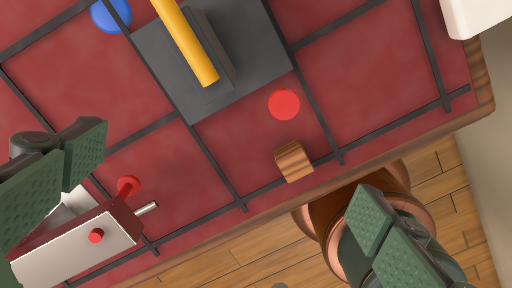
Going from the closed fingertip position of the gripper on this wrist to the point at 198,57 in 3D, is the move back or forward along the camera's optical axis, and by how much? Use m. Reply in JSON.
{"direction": "forward", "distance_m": 0.158}

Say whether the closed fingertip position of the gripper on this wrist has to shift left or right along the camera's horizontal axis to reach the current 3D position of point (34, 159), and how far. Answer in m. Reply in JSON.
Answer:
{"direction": "left", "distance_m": 0.065}

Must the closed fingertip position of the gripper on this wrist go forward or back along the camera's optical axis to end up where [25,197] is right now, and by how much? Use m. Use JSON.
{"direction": "back", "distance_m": 0.072}

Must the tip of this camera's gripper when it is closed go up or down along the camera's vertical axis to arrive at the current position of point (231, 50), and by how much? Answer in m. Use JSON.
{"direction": "up", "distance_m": 0.155}

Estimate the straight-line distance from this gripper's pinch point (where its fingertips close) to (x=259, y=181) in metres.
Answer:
0.41

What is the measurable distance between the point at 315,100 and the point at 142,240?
1.372 feet

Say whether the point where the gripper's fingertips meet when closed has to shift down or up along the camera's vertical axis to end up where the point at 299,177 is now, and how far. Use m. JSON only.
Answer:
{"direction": "down", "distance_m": 0.041}

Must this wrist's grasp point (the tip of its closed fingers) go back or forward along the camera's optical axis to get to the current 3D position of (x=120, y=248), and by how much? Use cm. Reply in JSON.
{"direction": "forward", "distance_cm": 23.1}

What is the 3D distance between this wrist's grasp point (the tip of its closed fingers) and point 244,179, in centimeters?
40.1

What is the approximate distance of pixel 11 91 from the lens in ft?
1.60

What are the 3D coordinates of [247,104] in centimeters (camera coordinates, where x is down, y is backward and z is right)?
(-6.6, -51.7, -1.4)

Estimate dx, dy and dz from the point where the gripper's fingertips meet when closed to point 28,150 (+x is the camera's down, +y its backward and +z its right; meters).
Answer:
(-0.013, 0.058, -0.072)

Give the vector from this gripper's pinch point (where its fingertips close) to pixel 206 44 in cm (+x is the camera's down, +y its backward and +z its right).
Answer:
(-12.3, -16.3, -4.2)

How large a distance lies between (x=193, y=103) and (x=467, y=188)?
1.56 m

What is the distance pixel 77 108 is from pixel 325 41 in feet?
1.35

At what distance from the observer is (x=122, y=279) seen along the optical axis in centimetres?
63.9

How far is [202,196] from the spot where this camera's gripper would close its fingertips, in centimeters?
42.3

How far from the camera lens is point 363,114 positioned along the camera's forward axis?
0.54 meters

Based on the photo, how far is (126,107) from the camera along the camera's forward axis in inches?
19.99

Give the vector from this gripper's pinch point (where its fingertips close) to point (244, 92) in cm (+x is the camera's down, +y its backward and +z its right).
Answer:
(-9.7, -31.6, -0.7)
